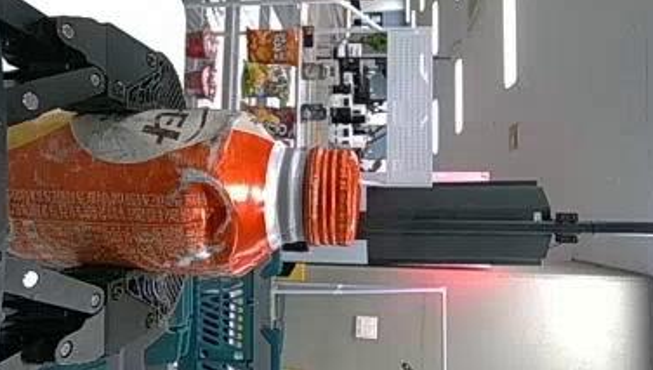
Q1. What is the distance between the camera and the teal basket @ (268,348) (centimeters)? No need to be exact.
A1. 56 cm.

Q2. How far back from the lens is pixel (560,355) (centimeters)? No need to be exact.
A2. Pixel (560,355) sits about 207 cm away.

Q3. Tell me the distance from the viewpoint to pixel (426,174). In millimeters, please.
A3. It's 1628 mm away.

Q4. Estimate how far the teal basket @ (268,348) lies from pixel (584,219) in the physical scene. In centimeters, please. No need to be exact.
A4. The distance is about 291 cm.

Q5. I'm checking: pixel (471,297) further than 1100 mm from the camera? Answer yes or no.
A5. yes

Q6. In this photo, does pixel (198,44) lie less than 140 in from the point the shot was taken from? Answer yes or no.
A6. yes

